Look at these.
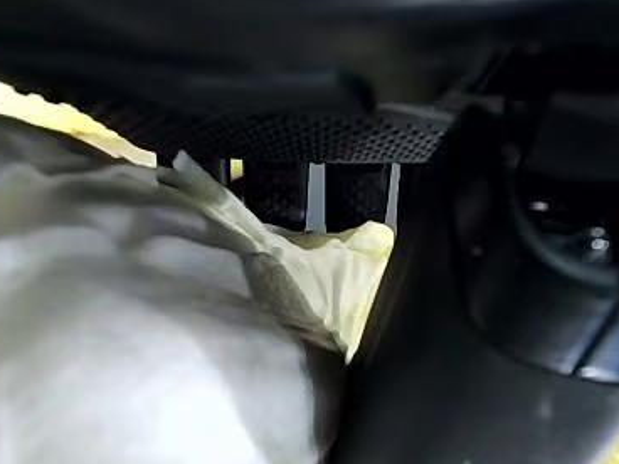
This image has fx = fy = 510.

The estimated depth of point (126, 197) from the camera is 7cm.
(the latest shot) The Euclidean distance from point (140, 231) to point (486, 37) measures 4cm.
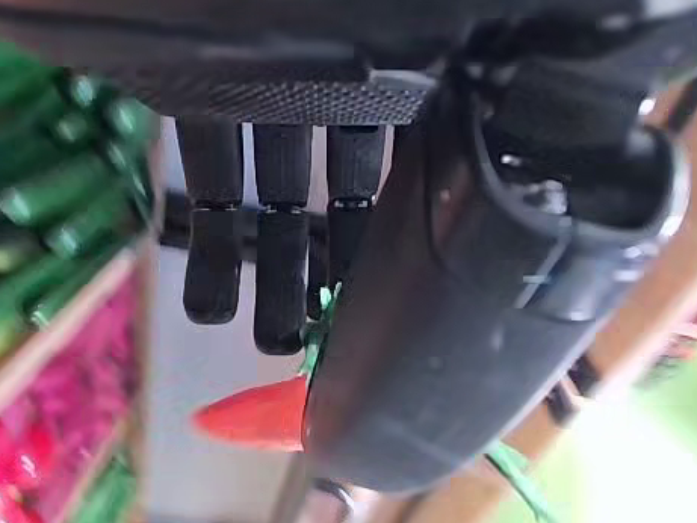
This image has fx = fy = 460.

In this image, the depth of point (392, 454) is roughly 9cm.
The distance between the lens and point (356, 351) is 8cm.
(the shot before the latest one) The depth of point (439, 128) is 9cm.
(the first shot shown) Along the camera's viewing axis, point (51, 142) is 7cm out.
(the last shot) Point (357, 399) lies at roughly 8cm from the camera.
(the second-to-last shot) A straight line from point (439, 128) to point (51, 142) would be 6cm long.
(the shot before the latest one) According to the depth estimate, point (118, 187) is 7cm from the camera.
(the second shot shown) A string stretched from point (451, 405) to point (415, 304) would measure 2cm.
